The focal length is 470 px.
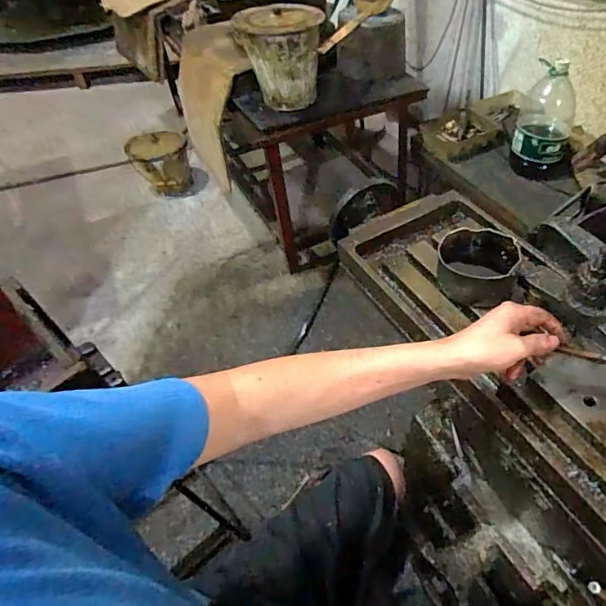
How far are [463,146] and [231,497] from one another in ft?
4.359

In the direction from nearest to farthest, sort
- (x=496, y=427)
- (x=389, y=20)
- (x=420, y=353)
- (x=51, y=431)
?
(x=51, y=431)
(x=420, y=353)
(x=496, y=427)
(x=389, y=20)

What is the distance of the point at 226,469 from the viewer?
1.440 m

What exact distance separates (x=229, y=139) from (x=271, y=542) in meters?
2.099

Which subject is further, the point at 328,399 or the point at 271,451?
the point at 271,451

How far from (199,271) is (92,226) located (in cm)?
65.4

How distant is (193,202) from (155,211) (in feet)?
0.531

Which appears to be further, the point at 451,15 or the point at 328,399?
the point at 451,15

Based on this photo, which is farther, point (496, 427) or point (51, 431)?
point (496, 427)

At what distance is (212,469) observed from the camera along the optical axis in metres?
1.443

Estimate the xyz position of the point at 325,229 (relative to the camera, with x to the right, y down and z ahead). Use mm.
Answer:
(111, -311, 1934)

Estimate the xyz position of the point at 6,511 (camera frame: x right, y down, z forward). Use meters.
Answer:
(-0.141, 0.101, 0.282)

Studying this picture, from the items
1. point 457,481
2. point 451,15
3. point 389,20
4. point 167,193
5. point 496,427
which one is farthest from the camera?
point 167,193

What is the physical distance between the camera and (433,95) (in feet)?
6.938

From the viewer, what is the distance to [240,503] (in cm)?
138.6

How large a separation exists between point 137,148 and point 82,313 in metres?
0.788

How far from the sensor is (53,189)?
247.3cm

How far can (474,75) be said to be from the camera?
1985mm

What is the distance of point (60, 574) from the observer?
283 millimetres

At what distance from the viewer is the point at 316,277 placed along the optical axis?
6.151 ft

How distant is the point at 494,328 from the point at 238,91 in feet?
4.609

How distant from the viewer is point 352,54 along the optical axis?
1536 millimetres

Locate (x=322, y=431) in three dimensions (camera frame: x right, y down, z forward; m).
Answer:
(0.077, 0.371, 1.461)
